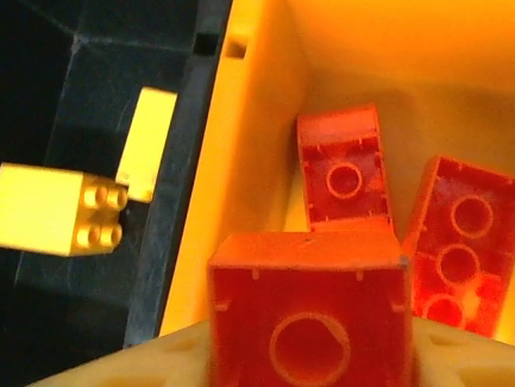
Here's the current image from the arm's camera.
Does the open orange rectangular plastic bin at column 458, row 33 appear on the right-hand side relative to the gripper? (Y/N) Y
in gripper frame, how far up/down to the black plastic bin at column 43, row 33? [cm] 3.6 cm up
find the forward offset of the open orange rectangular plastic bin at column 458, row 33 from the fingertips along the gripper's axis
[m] roughly 0.079 m
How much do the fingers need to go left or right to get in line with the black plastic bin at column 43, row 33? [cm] 11.9 cm to the left
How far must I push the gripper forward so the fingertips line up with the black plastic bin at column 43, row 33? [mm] roughly 145 mm
